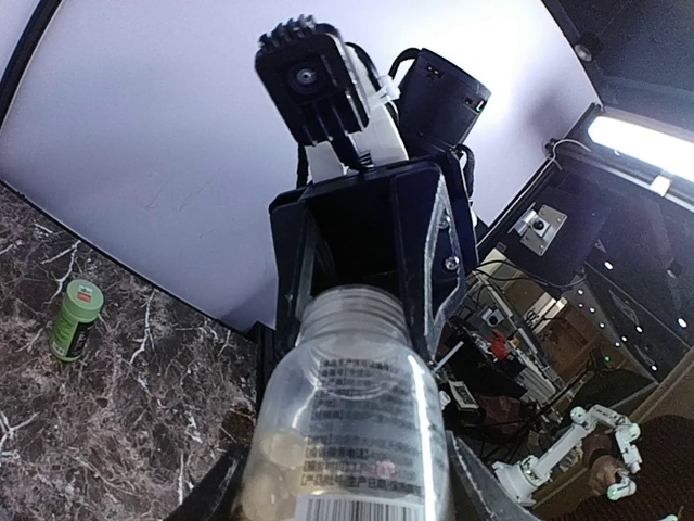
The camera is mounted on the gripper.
Query: Depth comparison between point [172, 194] and point [369, 288]: which is farther?
Result: point [172, 194]
Query: Tell me how far into the scene point [512, 151] sits, measured from the camera. In centimetres, please. Digits only.
Result: 71.4
Query: Please compute the straight-line distance between point [172, 194] and point [358, 29]. In centimetres, please. Digits only.
Result: 45.0
Query: point [418, 148] vs point [622, 385], which is further away
Result: point [622, 385]
